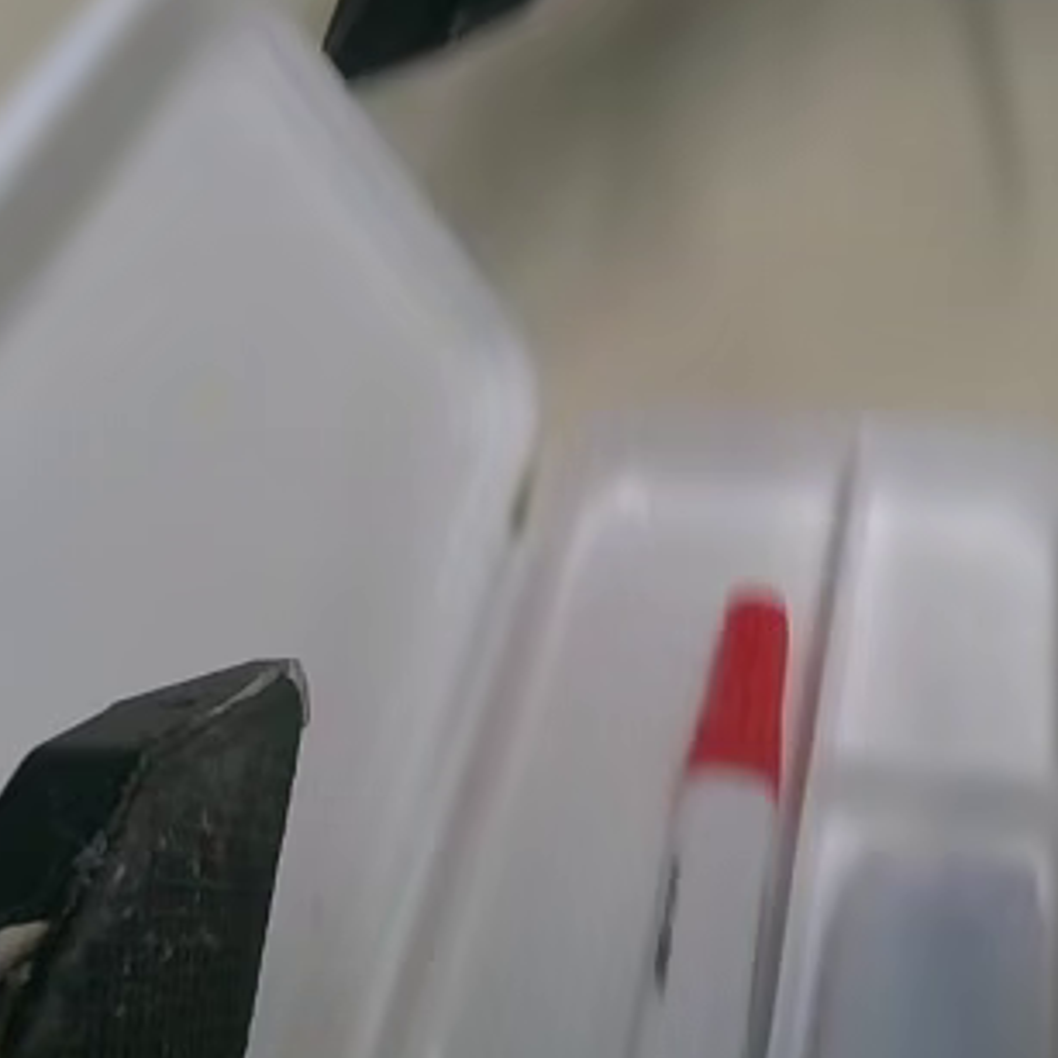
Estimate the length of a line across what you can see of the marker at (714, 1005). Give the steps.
True size ≈ 1.3 cm
Edge pixels: (649, 995), (751, 1011)
Size in the image = √((751 - 649)² + (1011 - 995)²) = 103 px
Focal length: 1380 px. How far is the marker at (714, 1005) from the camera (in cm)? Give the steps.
Depth = focal length · true size / size in the image = 1380 · 1.3 / 103 = 17.4 cm
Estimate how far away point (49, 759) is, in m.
0.077
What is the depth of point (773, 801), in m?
0.186
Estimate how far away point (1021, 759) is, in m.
0.191
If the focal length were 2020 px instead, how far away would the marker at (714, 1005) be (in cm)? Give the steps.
Depth = focal length · true size / size in the image = 2020 · 1.3 / 103 = 25.5 cm
